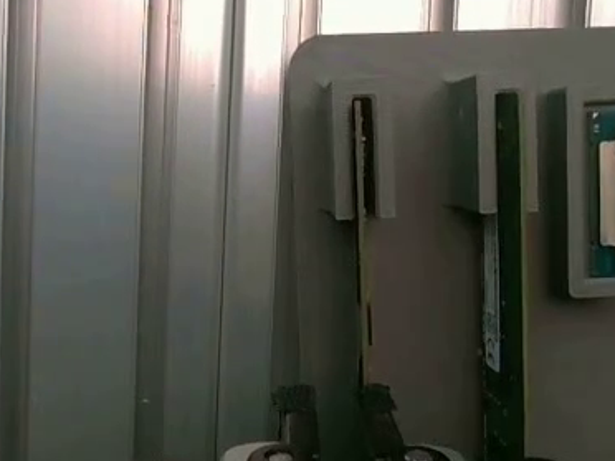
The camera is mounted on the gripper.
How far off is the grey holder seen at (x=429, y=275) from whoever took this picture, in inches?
7.4 inches
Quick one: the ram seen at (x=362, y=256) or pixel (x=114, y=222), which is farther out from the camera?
pixel (x=114, y=222)
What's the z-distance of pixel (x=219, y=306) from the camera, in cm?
19.2 centimeters
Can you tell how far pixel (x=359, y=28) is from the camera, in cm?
18.5 centimeters
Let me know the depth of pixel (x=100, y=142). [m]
0.185 meters
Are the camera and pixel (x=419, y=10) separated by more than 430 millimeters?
no
